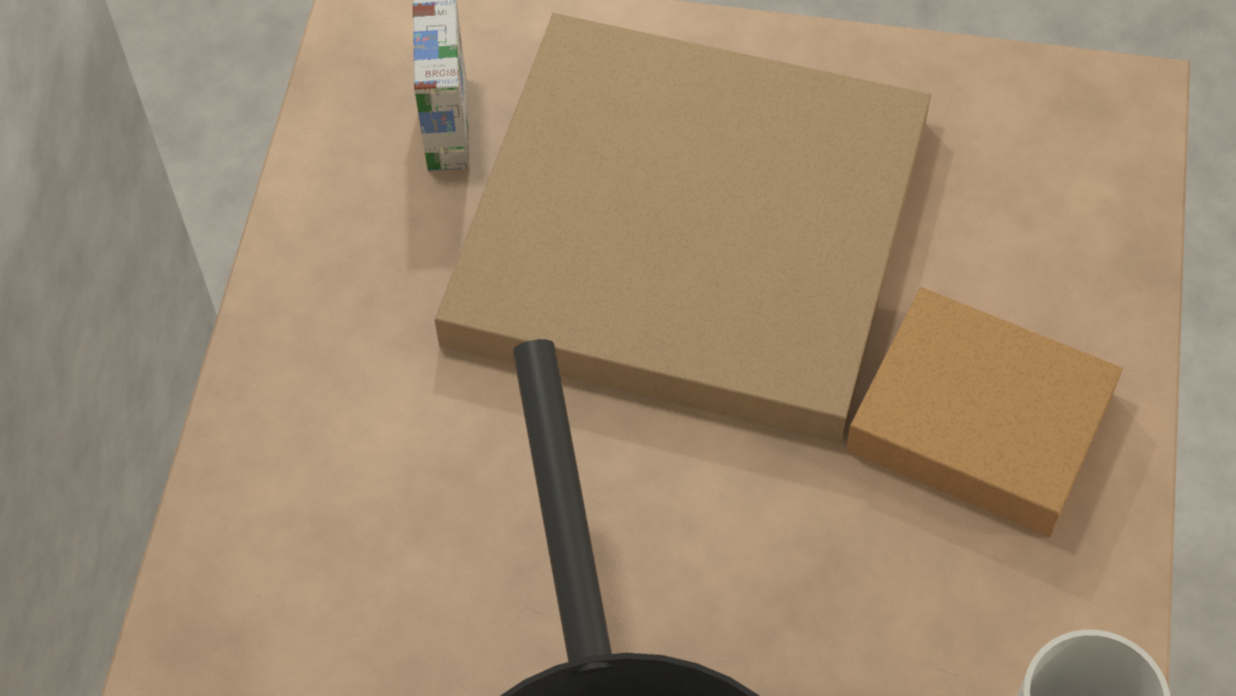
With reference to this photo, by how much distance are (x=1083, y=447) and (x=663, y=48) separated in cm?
36.6

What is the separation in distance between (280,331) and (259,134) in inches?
40.56

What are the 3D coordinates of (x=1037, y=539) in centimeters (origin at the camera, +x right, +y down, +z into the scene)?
(23.5, 10.7, 116.3)

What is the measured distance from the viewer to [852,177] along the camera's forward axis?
125.1 centimetres

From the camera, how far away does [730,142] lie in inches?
49.83

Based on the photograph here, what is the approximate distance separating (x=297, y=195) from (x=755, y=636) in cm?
40.2

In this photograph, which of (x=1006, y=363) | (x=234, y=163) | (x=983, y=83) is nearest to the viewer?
(x=1006, y=363)

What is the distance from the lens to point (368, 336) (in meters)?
1.238

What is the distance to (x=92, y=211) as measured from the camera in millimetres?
1514

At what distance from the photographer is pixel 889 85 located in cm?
128.6

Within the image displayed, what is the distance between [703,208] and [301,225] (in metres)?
0.248

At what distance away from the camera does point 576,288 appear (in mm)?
1215

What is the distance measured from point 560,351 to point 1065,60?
394mm

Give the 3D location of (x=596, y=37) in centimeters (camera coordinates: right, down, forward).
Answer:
(-1.4, -19.5, 130.8)

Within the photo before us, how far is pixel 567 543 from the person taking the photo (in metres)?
1.029

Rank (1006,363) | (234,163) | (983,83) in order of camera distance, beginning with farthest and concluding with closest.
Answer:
(234,163)
(983,83)
(1006,363)

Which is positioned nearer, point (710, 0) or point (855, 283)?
point (855, 283)

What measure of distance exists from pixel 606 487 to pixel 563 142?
0.222 m

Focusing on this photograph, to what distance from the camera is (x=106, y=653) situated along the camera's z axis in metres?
1.680

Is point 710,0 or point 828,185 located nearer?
point 828,185

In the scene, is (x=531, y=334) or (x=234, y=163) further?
(x=234, y=163)

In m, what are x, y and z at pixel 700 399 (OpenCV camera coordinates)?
(0.048, 0.030, 1.198)

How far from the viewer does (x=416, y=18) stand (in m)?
1.251
